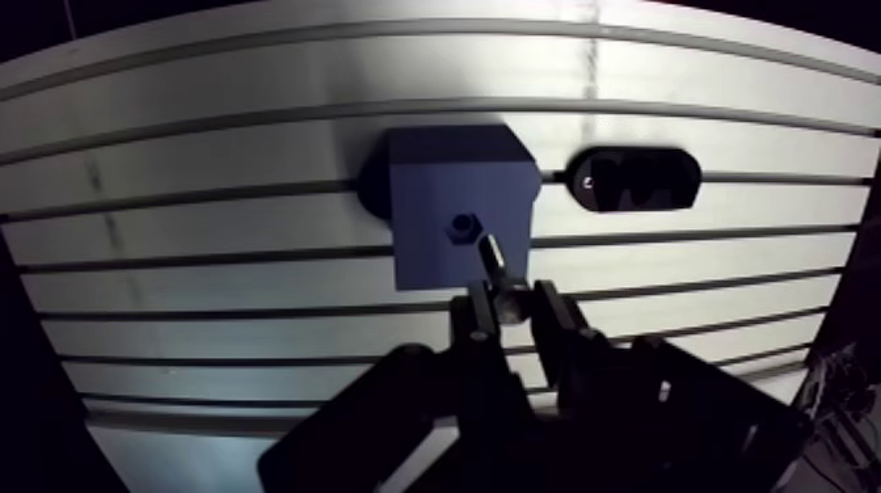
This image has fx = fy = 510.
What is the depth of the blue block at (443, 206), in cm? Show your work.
Real span ≈ 7.4 cm
Edge pixels: (390, 210), (533, 201)
Apparent span = sqrt((533 - 390)^2 + (210 - 201)^2) = 143 px
Depth = focal length * real span / apparent span = 510 * 7.4 / 143 = 26.4 cm
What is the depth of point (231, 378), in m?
0.40
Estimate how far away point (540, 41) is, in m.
0.28
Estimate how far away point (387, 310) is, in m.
0.38
